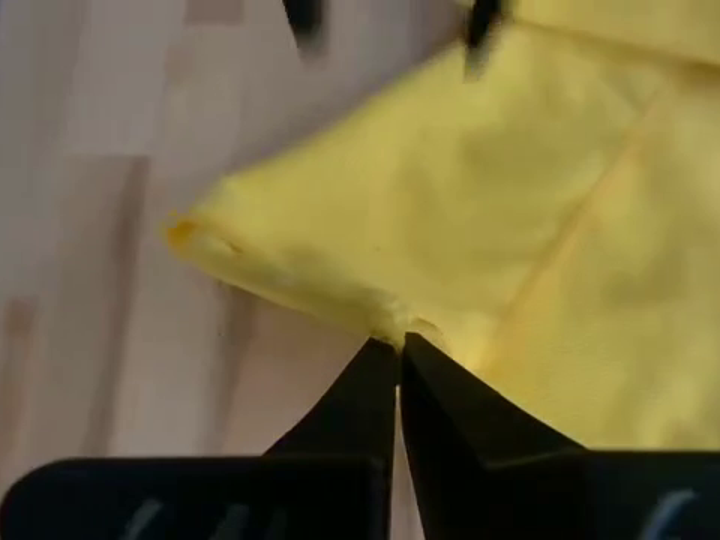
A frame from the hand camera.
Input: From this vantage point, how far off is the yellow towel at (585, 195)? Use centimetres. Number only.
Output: 20.1
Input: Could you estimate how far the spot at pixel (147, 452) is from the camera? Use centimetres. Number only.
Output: 20.2
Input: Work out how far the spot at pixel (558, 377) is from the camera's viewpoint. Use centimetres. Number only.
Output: 19.0
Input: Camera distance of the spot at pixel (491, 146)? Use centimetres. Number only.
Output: 20.4
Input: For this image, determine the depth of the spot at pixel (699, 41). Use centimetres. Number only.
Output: 20.9
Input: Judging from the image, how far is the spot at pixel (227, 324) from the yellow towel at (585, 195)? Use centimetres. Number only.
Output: 16.0
